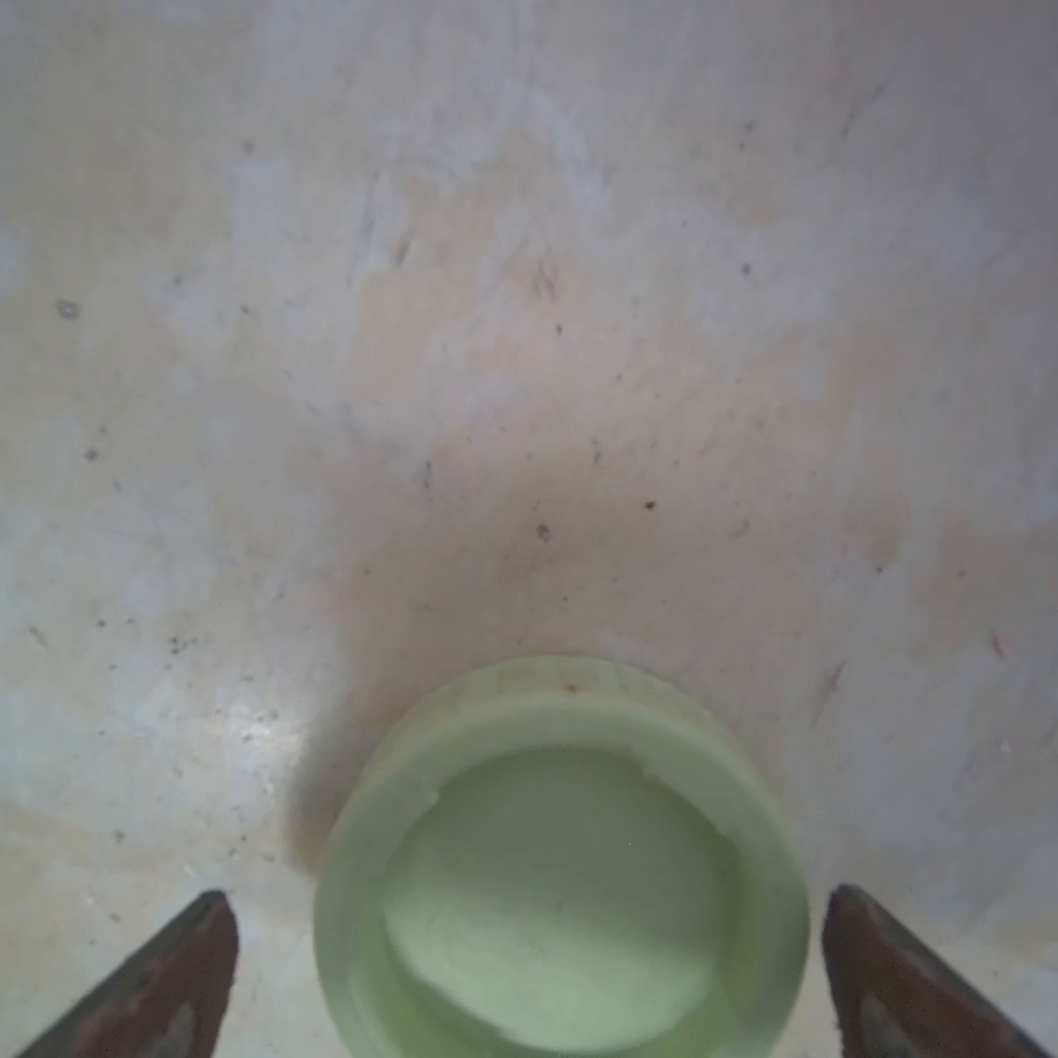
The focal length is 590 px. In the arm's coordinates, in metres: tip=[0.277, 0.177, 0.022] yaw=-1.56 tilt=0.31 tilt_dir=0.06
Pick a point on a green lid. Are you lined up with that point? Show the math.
Green lid: at (562, 862)
Spot straight below the gripper: (537, 873)
Gap right in the picture ≈ 0.004 m
Gap up in the picture ≈ 0.002 m
Picture right, in the arm's axes = (cos(yaw), sin(yaw)) = (cos(-1.56), sin(-1.56)) = (0.011, -1.000)
Picture up, in the arm's axes = (-sin(yaw), cos(yaw)) = (1.000, 0.011)
Move = gap right × picture right + gap up × picture up = 0.004 × (0.011, -1.000) + 0.002 × (1.000, 0.011) = (0.002, -0.004) m
Target = tip + move = (0.277, 0.177) + (0.002, -0.004) = (0.279, 0.173) m
Distance to move = √(0.002² + (-0.004)²) = 0.004 m
Lined up (within 0.02 m)? 0.004 < 0.02, so yes
